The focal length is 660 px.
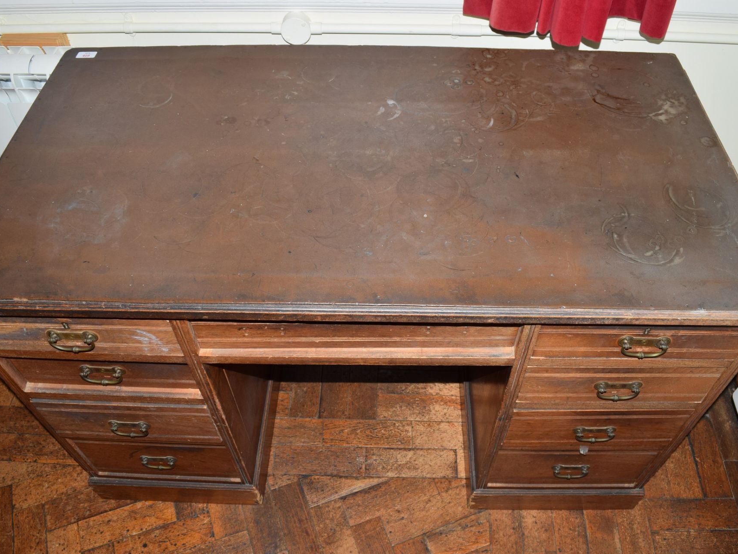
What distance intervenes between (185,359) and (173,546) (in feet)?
2.44

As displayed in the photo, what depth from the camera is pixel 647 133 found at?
1482mm

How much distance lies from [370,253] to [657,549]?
4.08 feet

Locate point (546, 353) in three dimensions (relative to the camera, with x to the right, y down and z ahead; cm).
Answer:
(36, 15, 132)

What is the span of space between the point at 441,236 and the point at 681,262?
457 mm

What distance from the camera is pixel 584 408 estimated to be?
4.81 feet

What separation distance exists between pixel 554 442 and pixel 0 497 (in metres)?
1.55

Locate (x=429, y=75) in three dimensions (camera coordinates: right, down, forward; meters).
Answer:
(0.15, -0.50, 1.63)

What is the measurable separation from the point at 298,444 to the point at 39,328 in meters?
0.92

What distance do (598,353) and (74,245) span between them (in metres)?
1.05

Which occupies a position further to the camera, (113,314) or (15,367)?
(15,367)

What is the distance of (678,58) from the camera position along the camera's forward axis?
1820mm

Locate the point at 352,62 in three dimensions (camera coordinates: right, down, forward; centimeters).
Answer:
(-4, -54, 166)

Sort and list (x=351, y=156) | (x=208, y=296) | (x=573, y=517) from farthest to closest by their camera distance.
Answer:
(x=573, y=517) > (x=351, y=156) > (x=208, y=296)

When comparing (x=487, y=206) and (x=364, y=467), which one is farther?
(x=364, y=467)

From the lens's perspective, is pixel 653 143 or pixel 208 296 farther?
pixel 653 143

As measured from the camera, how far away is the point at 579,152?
4.74ft

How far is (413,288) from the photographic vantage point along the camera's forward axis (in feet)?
3.94

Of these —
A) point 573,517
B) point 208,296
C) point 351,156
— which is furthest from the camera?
point 573,517

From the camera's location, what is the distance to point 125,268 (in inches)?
49.2

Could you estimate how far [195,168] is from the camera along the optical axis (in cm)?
143

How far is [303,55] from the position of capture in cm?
168

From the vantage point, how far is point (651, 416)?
1.49 m
